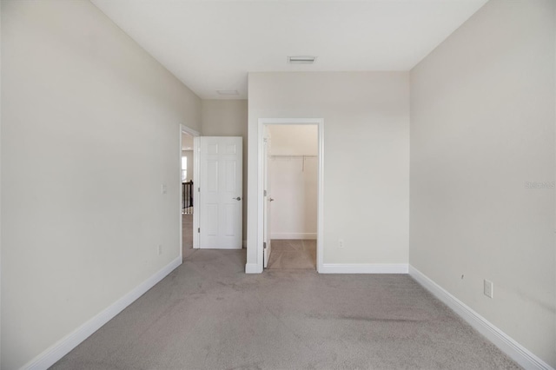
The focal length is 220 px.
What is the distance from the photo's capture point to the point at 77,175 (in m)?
1.63

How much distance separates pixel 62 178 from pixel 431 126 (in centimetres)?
334

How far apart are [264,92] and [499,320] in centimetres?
311

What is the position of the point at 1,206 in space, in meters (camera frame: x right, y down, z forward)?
(-1.49, 0.11, 1.19)

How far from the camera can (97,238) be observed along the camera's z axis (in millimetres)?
1791

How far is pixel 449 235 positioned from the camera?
2.14 metres

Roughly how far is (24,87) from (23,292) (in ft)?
3.98

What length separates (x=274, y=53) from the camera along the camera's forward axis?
2.40m

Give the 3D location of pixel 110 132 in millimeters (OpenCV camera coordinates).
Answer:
(-1467, -461, 1925)

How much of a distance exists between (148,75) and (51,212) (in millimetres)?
1703

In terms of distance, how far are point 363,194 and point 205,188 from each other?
2.54 metres

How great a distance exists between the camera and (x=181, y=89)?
10.4ft

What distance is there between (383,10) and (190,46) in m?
1.84

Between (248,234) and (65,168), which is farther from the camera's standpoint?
(248,234)

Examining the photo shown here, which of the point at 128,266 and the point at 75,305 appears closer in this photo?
the point at 75,305

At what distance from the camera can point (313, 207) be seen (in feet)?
14.6

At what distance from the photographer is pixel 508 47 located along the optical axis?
5.11 ft

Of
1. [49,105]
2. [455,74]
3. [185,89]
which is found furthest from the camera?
[185,89]

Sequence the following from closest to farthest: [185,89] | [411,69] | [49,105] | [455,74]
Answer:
[49,105] → [455,74] → [411,69] → [185,89]

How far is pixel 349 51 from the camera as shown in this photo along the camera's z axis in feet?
7.77

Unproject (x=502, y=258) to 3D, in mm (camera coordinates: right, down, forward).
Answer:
(1655, 541, 1617)

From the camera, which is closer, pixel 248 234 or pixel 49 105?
pixel 49 105

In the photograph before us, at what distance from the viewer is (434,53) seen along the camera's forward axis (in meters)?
2.32
